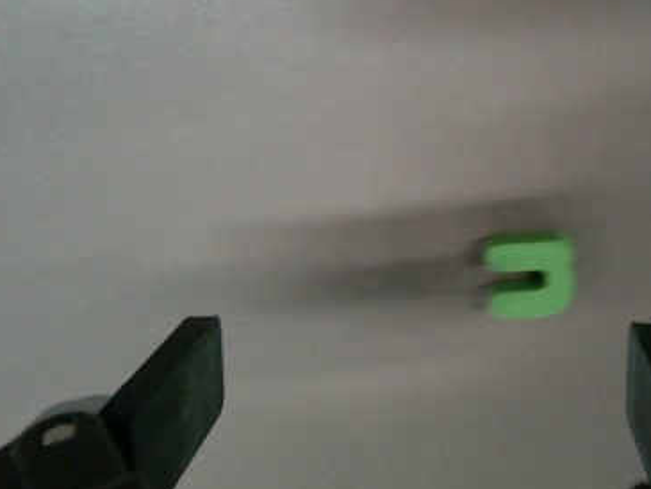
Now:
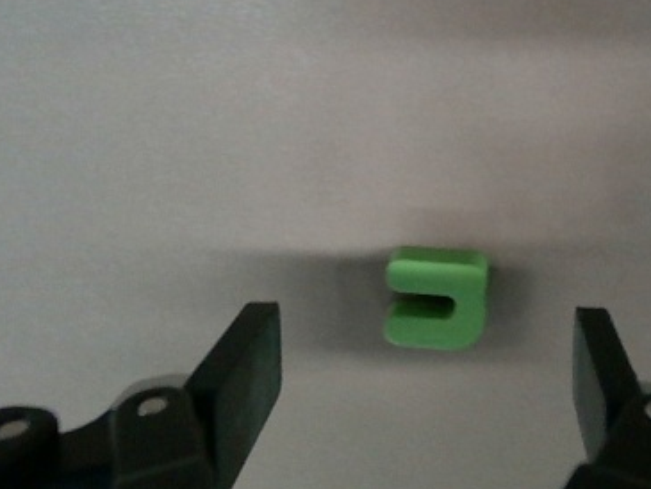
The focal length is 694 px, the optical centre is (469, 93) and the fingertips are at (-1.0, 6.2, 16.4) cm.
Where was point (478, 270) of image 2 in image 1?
[564, 244]
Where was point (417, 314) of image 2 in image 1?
[511, 289]
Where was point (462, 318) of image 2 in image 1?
[554, 287]
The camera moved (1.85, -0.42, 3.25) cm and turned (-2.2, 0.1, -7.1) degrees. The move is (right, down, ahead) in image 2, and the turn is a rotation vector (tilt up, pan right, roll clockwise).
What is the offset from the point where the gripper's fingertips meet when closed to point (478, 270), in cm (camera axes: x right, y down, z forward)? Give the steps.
Match in image 1: (564, 244)
Lens distortion: small
With the camera's turn undone = (564, 244) rotated by (2.2, -0.1, 7.1) degrees = (544, 227)
Shift in x = 544 - 478 = 66 px
Pixels from centre = 544 - 469 = 75 px
Depth = (focal length * move right - pixels from centre * move ahead) / shift = (694 * 1.85 - 75 * 3.25) / 66 = (1283.9 - 243.75) / 66 = 1040.15 / 66 = 15.8 cm
Right of the camera = (x - centre x) * depth / focal length = (478 - 469) * 15.8 / 694 = 0.2 cm
Down from the camera = (y - centre y) * depth / focal length = (270 - 93) * 15.8 / 694 = 4.0 cm
From the fingertips = (right, down, depth) - fingertips = (0.2, 4.0, 15.8) - (-1.0, 6.2, 16.4) = (1.2, -2.2, -0.6) cm
Would the fingertips close on that exact spot? no
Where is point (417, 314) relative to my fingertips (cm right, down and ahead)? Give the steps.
Match in image 1: (511, 289)
Lens distortion: small
With the camera's turn undone = (511, 289) rotated by (2.2, -0.1, 7.1) degrees = (487, 264)
Shift in x = 487 - 417 = 70 px
Pixels from centre = 487 - 469 = 18 px
Depth = (focal length * move right - pixels from centre * move ahead) / shift = (694 * 1.85 - 18 * 3.25) / 70 = (1283.9 - 58.5) / 70 = 1225.4 / 70 = 17.5 cm
Right of the camera = (x - centre x) * depth / focal length = (417 - 469) * 17.5 / 694 = -1.3 cm
Down from the camera = (y - centre y) * depth / focal length = (314 - 93) * 17.5 / 694 = 5.6 cm
From the fingertips = (right, down, depth) - fingertips = (-1.3, 5.6, 17.5) - (-1.0, 6.2, 16.4) = (-0.3, -0.6, 1.1) cm
Would the fingertips close on that exact spot? maybe
